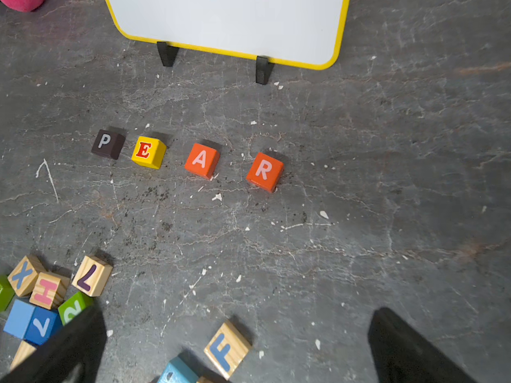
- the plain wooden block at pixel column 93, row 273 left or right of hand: Left
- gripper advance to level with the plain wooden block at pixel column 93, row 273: 147 mm
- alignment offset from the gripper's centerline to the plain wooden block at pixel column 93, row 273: Left by 158 mm and down by 140 mm
